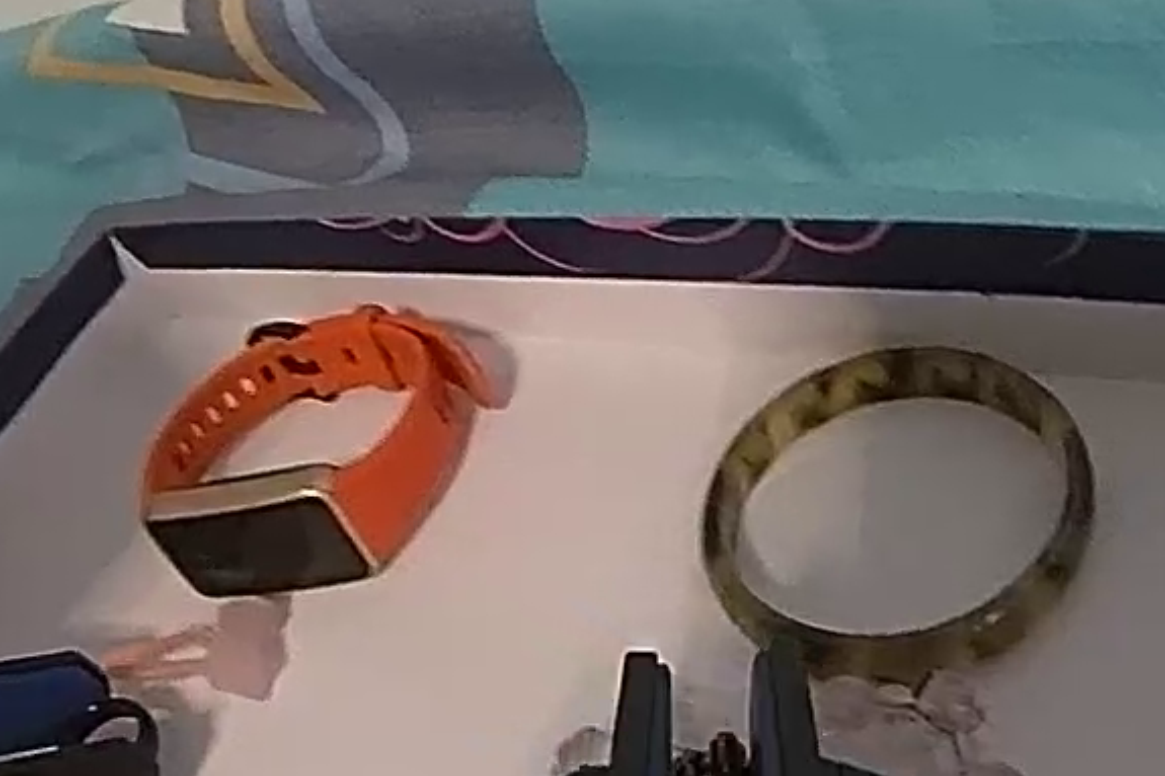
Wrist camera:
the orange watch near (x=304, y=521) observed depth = 20.9 centimetres.
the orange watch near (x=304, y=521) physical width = 6.9 centimetres.
